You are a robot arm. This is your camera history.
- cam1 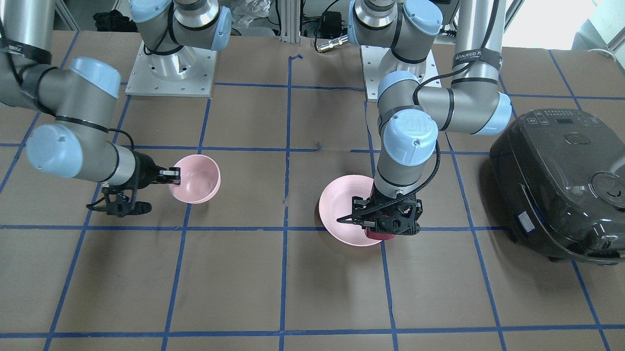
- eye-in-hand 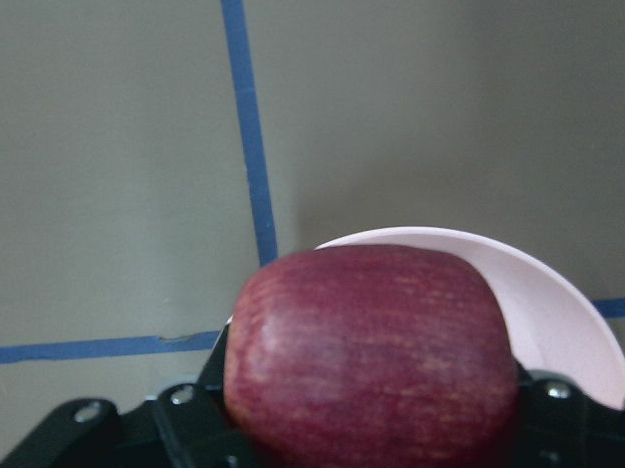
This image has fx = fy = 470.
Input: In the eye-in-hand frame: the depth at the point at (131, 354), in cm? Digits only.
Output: 24.8
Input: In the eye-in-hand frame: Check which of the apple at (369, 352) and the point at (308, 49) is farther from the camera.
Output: point at (308, 49)
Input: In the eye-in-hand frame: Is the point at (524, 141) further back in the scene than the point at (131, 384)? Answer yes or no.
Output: No
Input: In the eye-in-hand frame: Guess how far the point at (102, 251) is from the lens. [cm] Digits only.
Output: 23.9
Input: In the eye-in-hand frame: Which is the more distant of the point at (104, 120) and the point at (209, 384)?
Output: point at (104, 120)
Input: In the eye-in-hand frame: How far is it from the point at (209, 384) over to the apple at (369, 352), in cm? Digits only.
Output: 4.1
